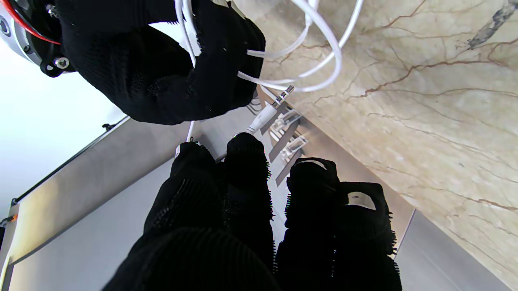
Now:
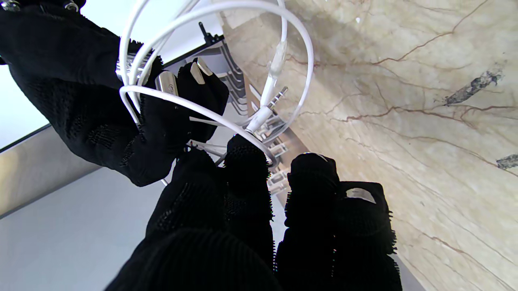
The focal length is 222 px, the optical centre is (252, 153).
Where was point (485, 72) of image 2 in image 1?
[506, 2]
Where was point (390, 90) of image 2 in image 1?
[407, 50]
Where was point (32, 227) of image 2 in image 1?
[77, 246]
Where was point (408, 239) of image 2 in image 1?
[451, 209]
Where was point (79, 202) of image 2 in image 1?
[116, 218]
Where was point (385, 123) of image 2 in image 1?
[407, 86]
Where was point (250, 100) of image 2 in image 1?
[263, 100]
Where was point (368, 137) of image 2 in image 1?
[391, 106]
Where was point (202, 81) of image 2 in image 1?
moved
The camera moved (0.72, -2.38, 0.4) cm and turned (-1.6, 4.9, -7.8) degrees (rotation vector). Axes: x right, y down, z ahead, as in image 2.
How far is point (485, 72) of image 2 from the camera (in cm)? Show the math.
Match in image 1: (506, 2)
Lens distortion: too large to triangulate
Estimated depth: about 13.7 cm
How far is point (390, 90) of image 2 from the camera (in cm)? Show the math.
Match in image 1: (407, 50)
Lens distortion: small
Corrected for the turn = (407, 50) rotated by (1.6, -4.9, 7.8) degrees = (394, 68)
Parallax in y = 68 - 90 = -22 px
Pixels from centre = 68 - 153 = -85 px
Depth = (focal length * move down - pixels from centre * move ahead) / parallax = (222 * (-2.38) - (-85) * 0.4) / (-22) = (-528.36 - (-34)) / (-22) = -494.36 / (-22) = 22.5 cm
